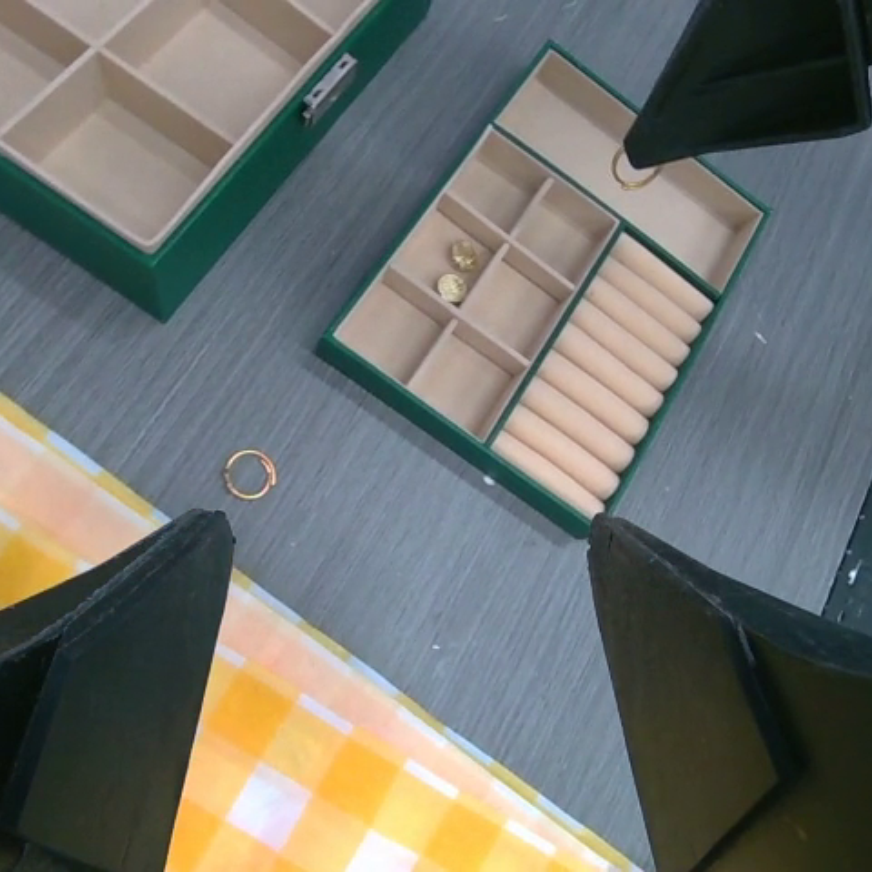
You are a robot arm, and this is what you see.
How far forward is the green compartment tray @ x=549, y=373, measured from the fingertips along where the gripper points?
Approx. 16.0 cm.

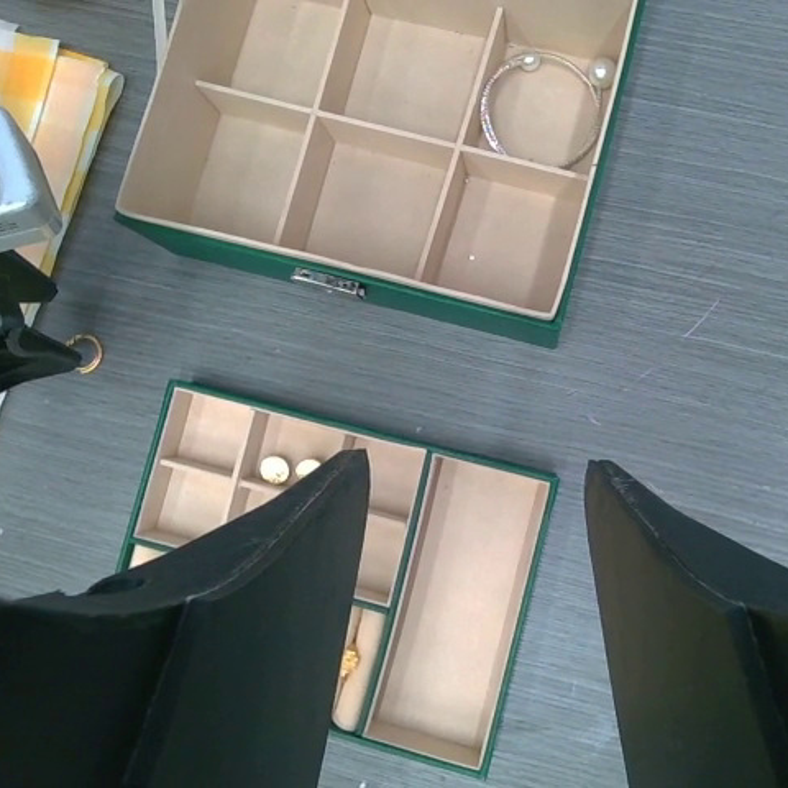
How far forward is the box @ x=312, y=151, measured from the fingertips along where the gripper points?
Approx. 23.8 cm.

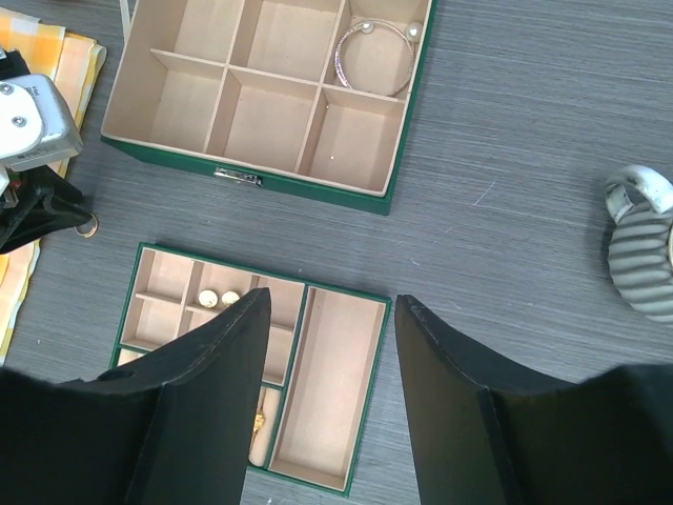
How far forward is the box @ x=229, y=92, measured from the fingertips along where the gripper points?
Approx. 24.2 cm.

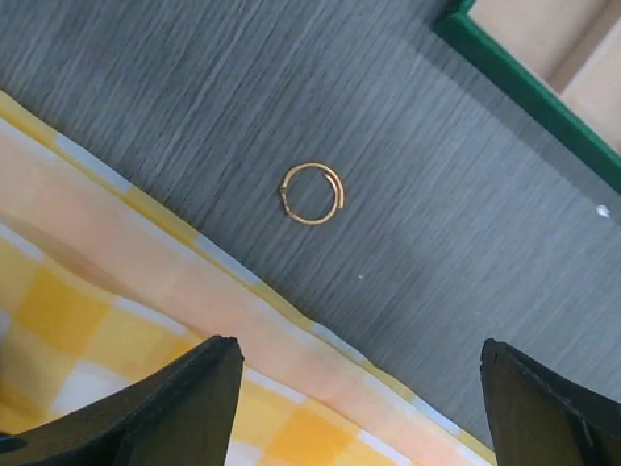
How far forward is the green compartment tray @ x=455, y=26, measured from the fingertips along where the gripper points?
Approx. 7.7 cm.

